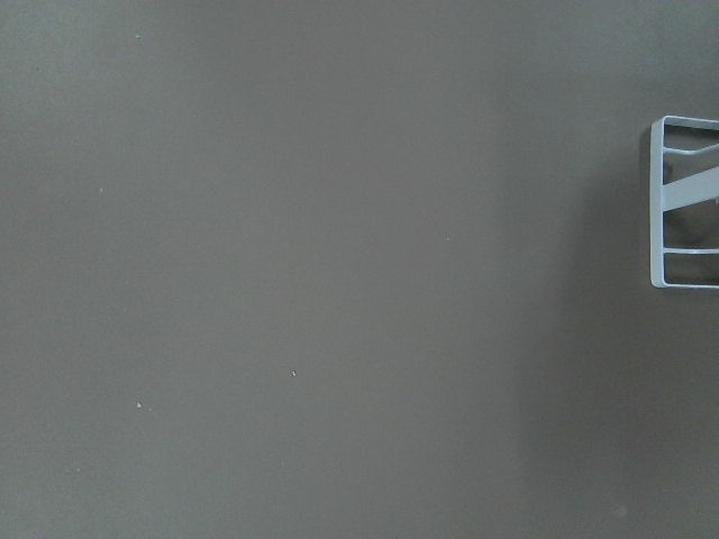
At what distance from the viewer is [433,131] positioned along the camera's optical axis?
39.7cm

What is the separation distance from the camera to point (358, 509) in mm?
374

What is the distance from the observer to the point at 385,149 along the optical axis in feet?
1.29

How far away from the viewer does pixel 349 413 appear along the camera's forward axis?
37.8cm

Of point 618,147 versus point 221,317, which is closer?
point 221,317

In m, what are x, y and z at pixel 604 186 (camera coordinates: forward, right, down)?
(0.405, 0.191, -0.066)

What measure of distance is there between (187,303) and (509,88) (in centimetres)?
29.3

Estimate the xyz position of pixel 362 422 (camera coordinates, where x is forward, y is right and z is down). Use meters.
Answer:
(0.379, 0.002, 0.110)

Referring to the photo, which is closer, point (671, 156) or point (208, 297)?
point (208, 297)

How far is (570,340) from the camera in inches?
15.55

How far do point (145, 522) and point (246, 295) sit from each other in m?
0.17

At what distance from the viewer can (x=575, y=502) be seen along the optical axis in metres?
0.39

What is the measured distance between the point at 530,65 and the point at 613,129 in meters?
0.08

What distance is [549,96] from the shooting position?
40.6 centimetres

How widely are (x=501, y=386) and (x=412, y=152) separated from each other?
18.8cm

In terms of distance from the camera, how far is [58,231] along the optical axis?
1.218ft

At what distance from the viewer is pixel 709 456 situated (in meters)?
0.40

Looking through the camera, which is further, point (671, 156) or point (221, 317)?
point (671, 156)

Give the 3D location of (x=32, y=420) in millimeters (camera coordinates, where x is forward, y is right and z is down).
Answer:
(361, -228, 104)

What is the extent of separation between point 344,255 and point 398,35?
6.89 inches

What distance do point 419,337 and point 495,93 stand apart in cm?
19.7
